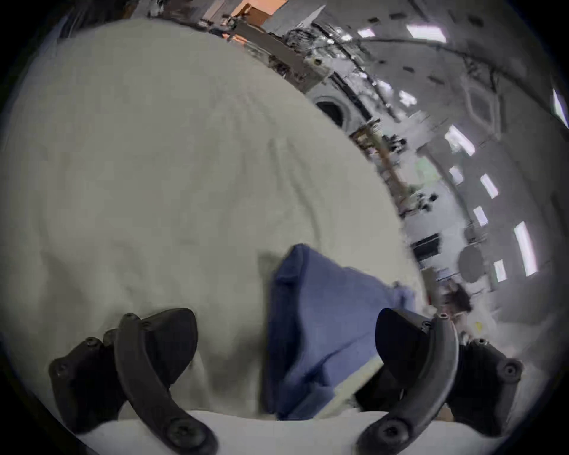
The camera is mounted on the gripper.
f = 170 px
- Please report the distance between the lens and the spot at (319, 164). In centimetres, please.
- 38.8 cm.
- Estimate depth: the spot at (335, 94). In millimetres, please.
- 1079 mm.
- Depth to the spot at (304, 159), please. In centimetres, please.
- 32.1 cm.
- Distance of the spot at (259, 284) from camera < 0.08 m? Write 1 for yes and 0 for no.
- 0
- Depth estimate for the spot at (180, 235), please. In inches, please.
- 4.0 in.
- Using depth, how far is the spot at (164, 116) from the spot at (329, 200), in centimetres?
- 31.3 cm.
